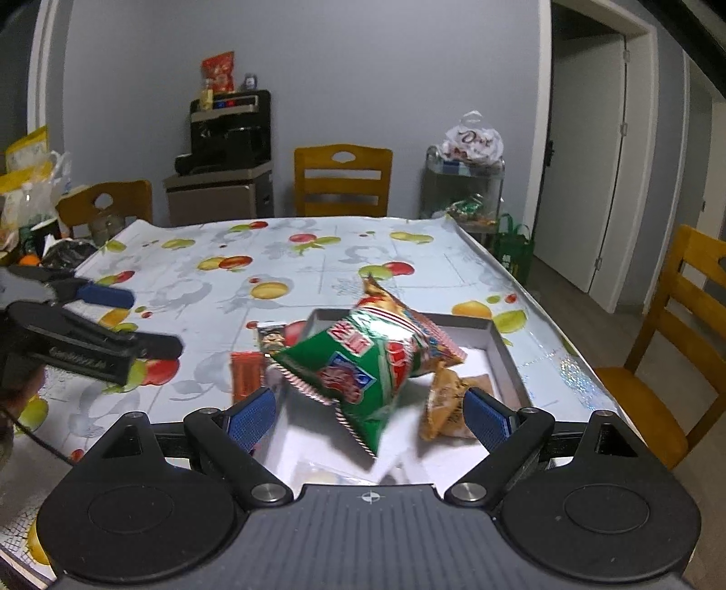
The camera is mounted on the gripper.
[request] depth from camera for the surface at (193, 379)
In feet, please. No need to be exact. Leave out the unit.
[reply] 1
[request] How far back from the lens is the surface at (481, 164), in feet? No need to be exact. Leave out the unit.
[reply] 4
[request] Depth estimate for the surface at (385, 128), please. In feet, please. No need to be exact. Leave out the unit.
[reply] 5
